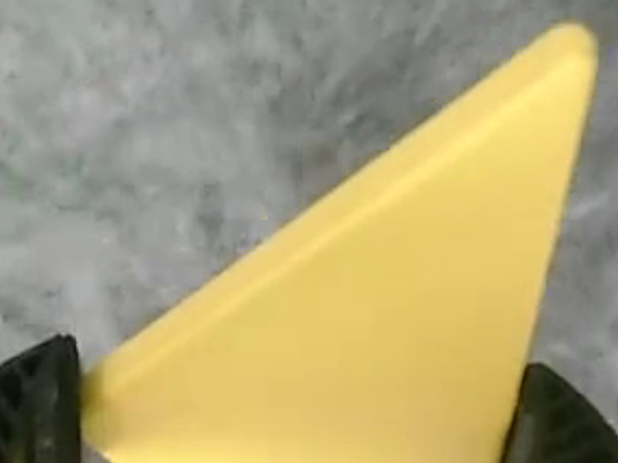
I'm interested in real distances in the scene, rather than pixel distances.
[INFO] point (9, 161) distance from point (560, 431): 0.094 meters.
[INFO] point (425, 77) camera range: 0.155 meters.
[INFO] point (94, 359) distance from point (66, 64): 0.059 meters.
[INFO] point (94, 359) distance from lens: 0.181 meters.
